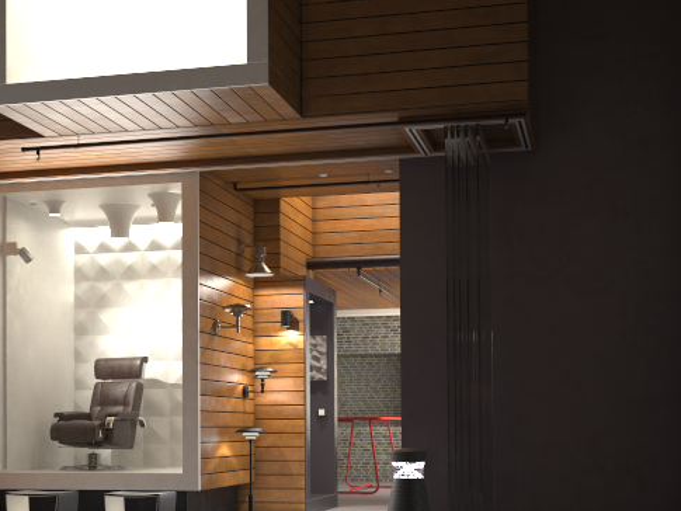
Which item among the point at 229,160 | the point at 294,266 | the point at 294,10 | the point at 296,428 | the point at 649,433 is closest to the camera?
the point at 294,10

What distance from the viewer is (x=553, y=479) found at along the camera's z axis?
32.0 feet

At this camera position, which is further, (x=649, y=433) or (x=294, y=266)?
(x=294, y=266)

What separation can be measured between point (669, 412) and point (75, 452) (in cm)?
583

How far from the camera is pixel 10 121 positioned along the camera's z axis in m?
9.57

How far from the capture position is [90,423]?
1108 centimetres

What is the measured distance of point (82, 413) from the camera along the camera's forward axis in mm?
11627

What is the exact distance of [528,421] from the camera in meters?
9.86

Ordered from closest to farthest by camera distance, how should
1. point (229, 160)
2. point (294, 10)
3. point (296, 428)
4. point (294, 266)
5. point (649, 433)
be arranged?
point (294, 10) < point (649, 433) < point (229, 160) < point (296, 428) < point (294, 266)

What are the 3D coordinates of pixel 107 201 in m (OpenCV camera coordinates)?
(-2.13, -0.49, 11.37)

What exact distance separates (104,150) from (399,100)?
2532 millimetres

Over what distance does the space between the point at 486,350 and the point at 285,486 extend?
3.32m

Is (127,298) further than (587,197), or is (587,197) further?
(127,298)

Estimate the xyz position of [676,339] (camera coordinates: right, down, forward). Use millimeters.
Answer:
(2574, 651, 9714)

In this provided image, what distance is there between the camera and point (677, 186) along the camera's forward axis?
9873mm

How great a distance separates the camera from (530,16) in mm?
9212

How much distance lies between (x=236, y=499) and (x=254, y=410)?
0.87m

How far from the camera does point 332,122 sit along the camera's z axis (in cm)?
925

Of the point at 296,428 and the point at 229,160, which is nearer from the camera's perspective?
the point at 229,160

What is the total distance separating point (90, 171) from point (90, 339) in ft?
7.79

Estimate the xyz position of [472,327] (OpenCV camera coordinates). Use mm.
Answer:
(956, 529, 9099)

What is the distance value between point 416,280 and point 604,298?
4.87 ft

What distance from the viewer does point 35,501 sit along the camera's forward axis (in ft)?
35.0
